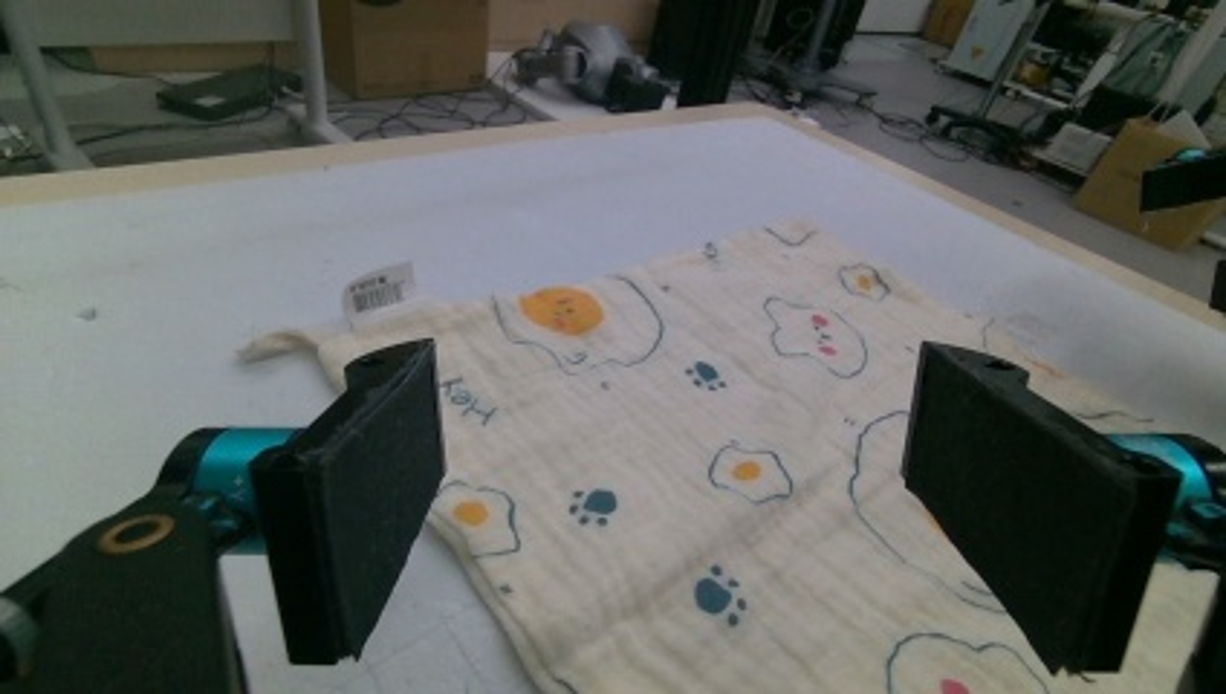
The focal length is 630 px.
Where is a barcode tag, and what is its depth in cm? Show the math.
Position in the image: (380, 290)
Opposite edges: (345, 305), (411, 277)
Span in pixels = √((411 − 345)² + (305 − 277)²) = 72 px
True span ≈ 2.9 cm
Depth = focal length × true span ÷ span in pixels = 630 × 2.9 ÷ 72 = 25.4 cm
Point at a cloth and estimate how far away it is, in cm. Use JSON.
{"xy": [701, 545], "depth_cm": 19.0}
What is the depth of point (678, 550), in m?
0.187
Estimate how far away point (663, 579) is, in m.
0.179
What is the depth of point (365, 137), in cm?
192.1
